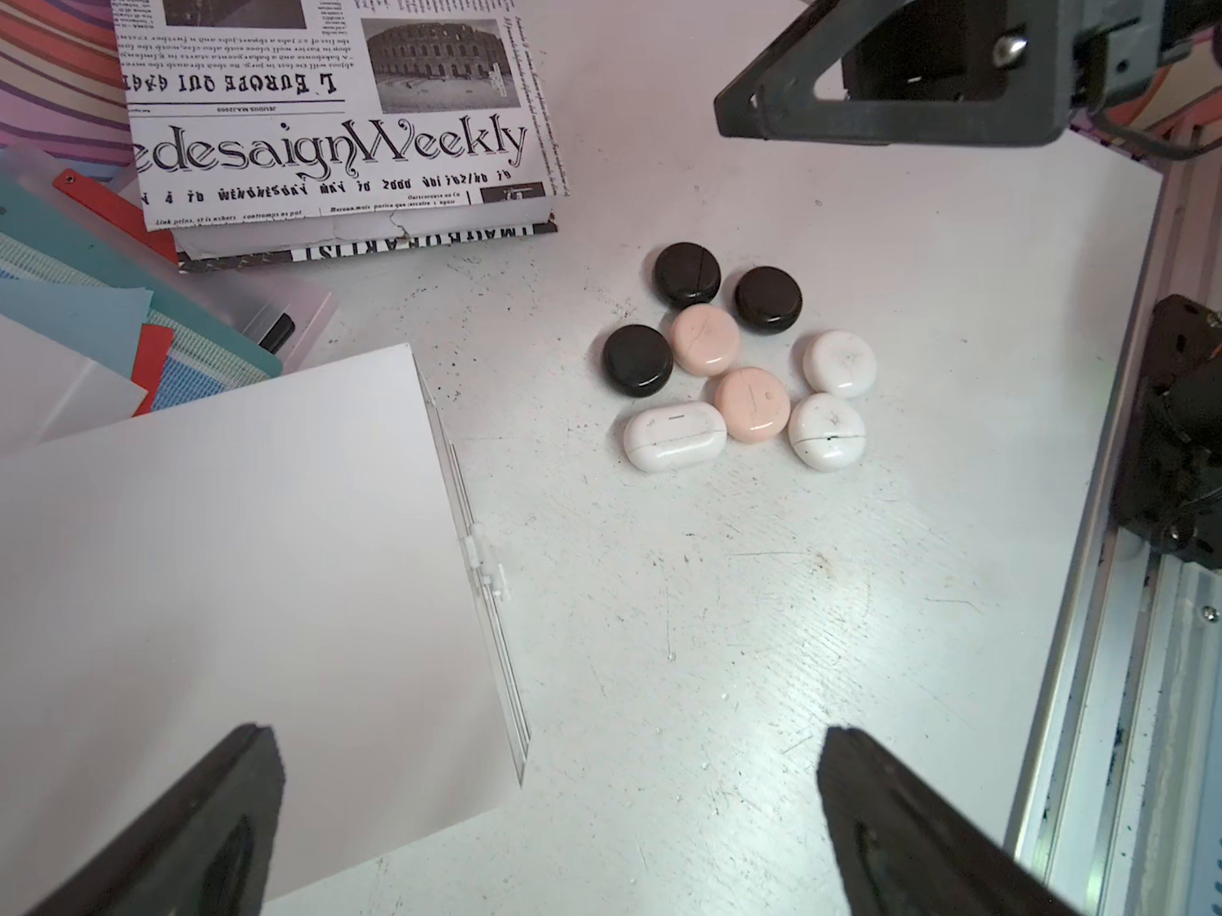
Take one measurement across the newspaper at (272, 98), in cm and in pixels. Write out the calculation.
Actual size ≈ 25.1 cm
Endpoints: (129, 109), (538, 78)
Apparent size = √((538 − 129)² + (109 − 78)²) = 410 px
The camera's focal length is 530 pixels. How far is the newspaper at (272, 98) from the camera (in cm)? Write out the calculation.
Distance from the camera = focal length × actual size ÷ apparent size = 530 × 25.1 ÷ 410 = 32.4 cm
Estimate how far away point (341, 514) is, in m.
0.187
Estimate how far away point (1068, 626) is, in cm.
33.6
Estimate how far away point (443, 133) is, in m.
0.355
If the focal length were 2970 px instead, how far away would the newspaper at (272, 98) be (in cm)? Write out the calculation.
Distance from the camera = focal length × actual size ÷ apparent size = 2970 × 25.1 ÷ 410 = 181.8 cm
